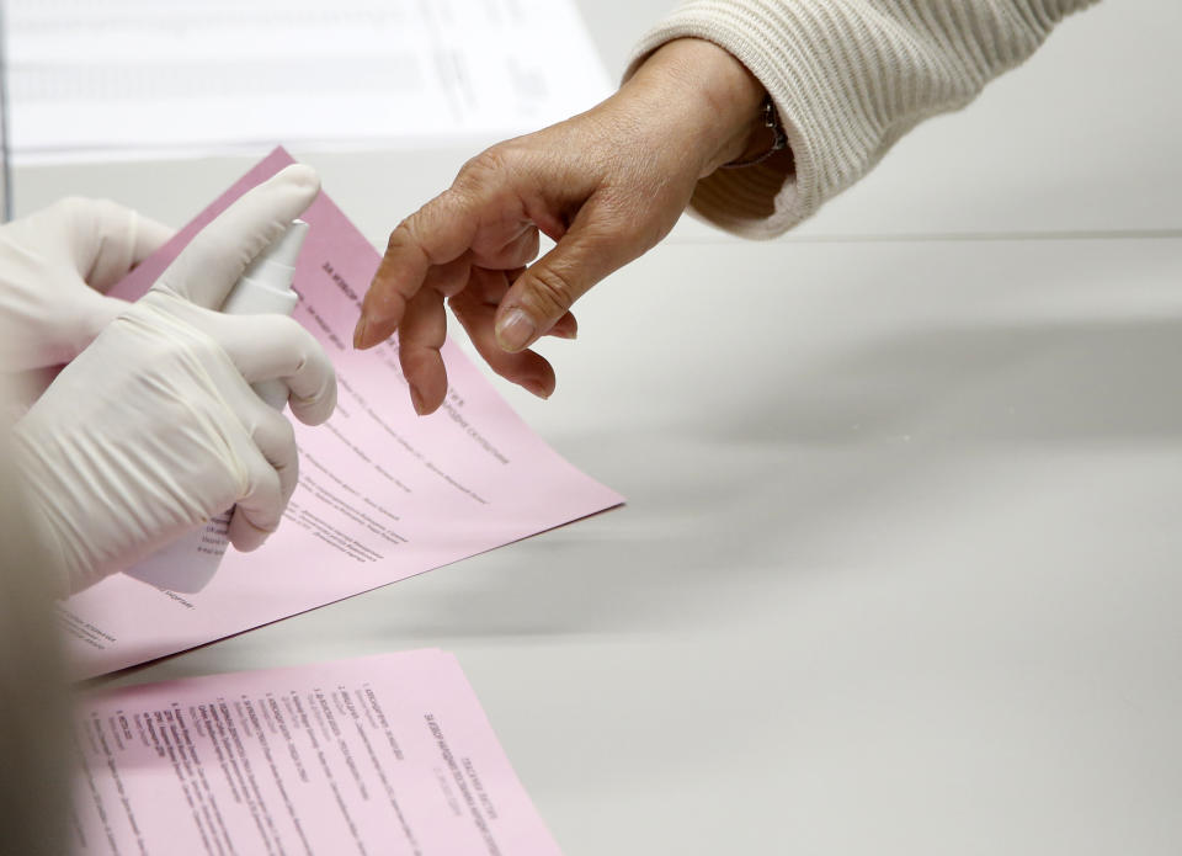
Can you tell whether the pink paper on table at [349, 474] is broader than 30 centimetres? No.
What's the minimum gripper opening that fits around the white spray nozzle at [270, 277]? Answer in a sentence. To fit around the white spray nozzle at [270, 277], the fingers should spread 2.2 centimetres.
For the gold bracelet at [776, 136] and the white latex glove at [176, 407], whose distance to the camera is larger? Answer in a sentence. From the camera's viewpoint, the farther of the gold bracelet at [776, 136] and the white latex glove at [176, 407] is the gold bracelet.
